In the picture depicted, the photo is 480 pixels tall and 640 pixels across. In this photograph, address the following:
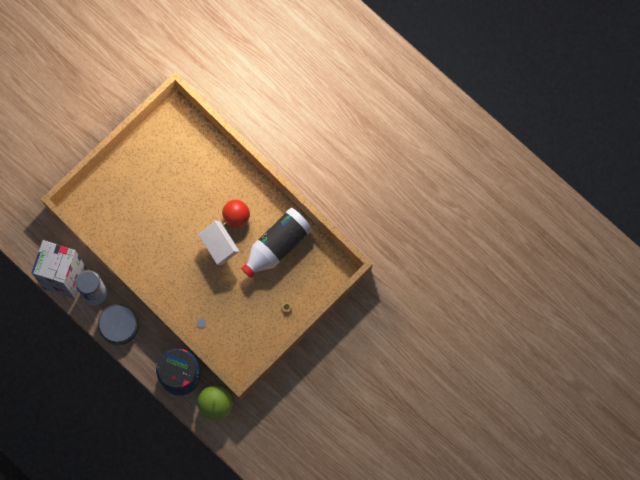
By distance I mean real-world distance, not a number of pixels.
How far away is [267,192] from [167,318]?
1.192ft

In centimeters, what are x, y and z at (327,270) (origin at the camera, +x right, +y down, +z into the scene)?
(1.6, 6.6, 381.5)

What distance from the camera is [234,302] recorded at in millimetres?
3798

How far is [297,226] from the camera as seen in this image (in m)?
3.767

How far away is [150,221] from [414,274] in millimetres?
584

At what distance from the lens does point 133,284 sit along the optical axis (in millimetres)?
3731

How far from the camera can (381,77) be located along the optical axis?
3907 mm

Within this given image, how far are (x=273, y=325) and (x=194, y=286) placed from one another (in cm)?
19.0

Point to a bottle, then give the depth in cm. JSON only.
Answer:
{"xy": [277, 242], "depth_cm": 375.8}

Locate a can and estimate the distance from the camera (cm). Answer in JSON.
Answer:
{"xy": [118, 324], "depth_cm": 375.3}

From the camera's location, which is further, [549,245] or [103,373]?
[103,373]

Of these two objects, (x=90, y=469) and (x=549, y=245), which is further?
(x=90, y=469)

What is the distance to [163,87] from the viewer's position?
3818 mm

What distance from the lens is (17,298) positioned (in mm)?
4699

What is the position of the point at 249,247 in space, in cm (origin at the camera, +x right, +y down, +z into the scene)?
(-15.3, 1.6, 382.3)

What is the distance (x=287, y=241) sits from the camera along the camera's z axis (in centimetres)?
376.4

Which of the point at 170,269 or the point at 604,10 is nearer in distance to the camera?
the point at 170,269

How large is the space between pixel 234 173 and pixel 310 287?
302 mm

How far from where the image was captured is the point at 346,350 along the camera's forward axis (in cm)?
378.4
